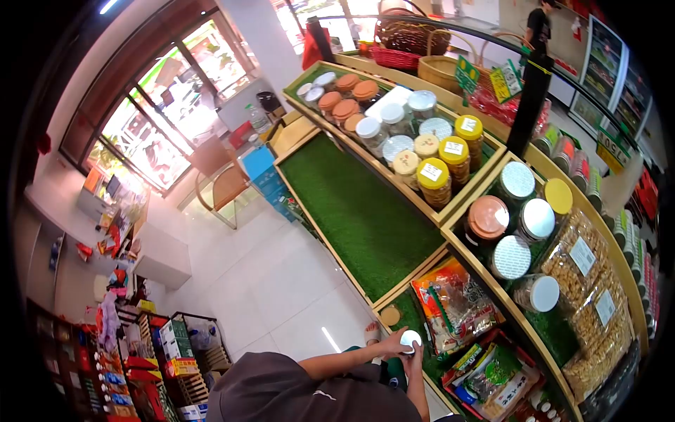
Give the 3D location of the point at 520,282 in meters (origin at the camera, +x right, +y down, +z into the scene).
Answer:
(0.431, 0.150, 0.382)

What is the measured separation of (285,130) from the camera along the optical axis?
70.21 inches

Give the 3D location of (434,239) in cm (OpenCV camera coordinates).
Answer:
(39.0, 8.0, 88.4)

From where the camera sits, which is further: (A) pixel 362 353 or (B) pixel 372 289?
(B) pixel 372 289

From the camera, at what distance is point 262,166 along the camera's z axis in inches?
59.34

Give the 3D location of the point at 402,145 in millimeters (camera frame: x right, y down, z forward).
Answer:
(166, -218, 578)

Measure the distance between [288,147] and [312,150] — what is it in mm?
325

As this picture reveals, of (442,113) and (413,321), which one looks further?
(413,321)

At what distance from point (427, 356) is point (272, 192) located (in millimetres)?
1520

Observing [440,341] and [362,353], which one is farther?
[440,341]

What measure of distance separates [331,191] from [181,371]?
5.268 feet

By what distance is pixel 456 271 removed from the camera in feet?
2.383

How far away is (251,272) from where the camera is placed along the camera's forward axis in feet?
6.123

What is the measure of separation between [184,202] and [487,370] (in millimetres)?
3646

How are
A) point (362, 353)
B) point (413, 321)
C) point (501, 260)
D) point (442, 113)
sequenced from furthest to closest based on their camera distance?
point (413, 321) → point (442, 113) → point (362, 353) → point (501, 260)

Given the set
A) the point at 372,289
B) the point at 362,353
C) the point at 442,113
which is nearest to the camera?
the point at 362,353

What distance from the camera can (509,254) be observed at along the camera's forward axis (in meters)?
0.376

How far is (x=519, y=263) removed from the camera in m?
0.355

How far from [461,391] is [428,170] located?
81.0 centimetres

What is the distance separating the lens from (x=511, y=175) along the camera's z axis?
1.346 ft

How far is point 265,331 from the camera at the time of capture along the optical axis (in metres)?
1.638

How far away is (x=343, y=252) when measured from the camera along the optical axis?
1.058 meters

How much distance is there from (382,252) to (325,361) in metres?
0.622
